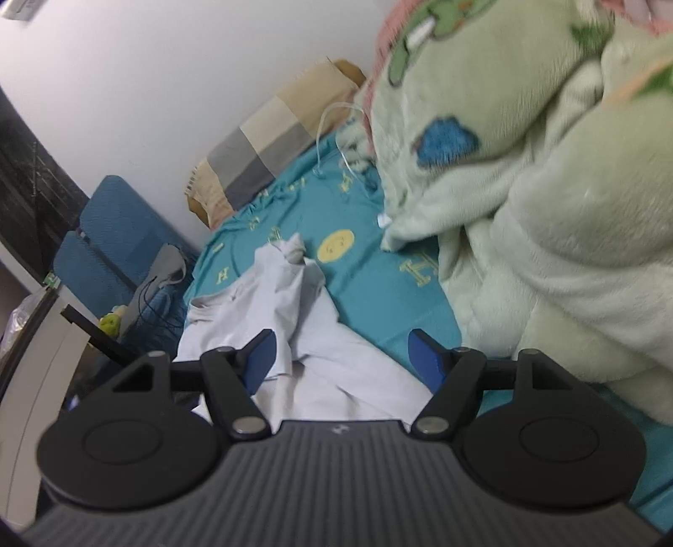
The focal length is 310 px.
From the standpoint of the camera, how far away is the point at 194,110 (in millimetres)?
1074

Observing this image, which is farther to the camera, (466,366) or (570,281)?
(570,281)

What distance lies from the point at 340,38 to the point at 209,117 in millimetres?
619

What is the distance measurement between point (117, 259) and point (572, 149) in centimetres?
166.0

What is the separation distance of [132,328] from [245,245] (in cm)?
69.4

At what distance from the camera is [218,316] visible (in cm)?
52.9

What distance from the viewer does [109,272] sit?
122.7 centimetres

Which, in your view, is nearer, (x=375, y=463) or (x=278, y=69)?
(x=375, y=463)

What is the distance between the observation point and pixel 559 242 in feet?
0.36

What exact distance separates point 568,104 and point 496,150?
69 mm

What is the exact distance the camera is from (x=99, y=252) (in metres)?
1.21

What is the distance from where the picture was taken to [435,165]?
231 millimetres

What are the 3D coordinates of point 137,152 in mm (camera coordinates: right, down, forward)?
(-898, -474, 1105)

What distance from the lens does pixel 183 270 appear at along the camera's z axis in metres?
1.10

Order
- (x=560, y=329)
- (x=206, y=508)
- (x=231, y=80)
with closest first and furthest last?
1. (x=206, y=508)
2. (x=560, y=329)
3. (x=231, y=80)

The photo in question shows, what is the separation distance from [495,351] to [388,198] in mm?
272

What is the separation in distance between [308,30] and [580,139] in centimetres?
126.4

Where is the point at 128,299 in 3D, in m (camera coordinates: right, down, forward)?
(-1.052, 0.192, 1.276)

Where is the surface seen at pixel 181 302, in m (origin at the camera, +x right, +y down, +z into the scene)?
(-0.602, 0.156, 1.058)

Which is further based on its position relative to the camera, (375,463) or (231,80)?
(231,80)

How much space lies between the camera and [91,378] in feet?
3.50

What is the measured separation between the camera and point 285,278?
0.44 metres

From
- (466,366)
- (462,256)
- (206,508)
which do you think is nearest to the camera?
(206,508)
